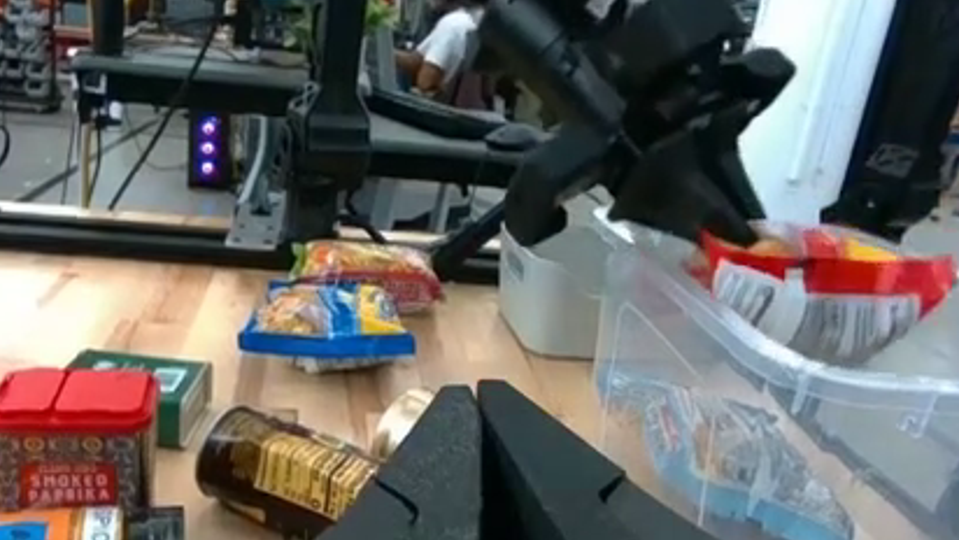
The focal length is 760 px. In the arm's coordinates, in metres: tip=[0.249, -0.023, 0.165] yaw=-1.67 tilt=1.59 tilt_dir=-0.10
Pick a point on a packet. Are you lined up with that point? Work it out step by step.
Packet: pixel (818, 289)
Where the gripper would land if lowered straight down: below the image
Error right in the image ≈ 0.182 m
Error up in the image ≈ 0.220 m
Image right, in the arm's axes = (cos(yaw), sin(yaw)) = (cos(-1.67), sin(-1.67)) = (-0.099, -0.995)
Image up, in the arm's axes = (-sin(yaw), cos(yaw)) = (0.995, -0.099)
Move = error right * image right + error up * image up = 0.182 * (-0.099, -0.995) + 0.220 * (0.995, -0.099) = (0.201, -0.203) m
New position = tip + move = (0.249, -0.023) + (0.201, -0.203) = (0.450, -0.226) m
Length of the move = sqrt(0.201^2 + (-0.203)^2) = 0.286 m
Lined up (within 0.02 m)? 0.286 >= 0.02, so no
